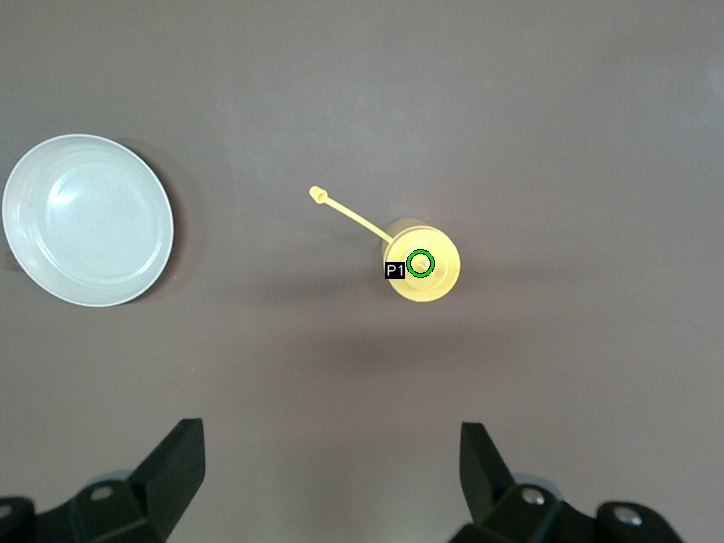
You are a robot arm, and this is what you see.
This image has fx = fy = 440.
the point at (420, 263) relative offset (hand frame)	Right by 2.3 inches, up by 1.8 inches, forward by 7.8 inches
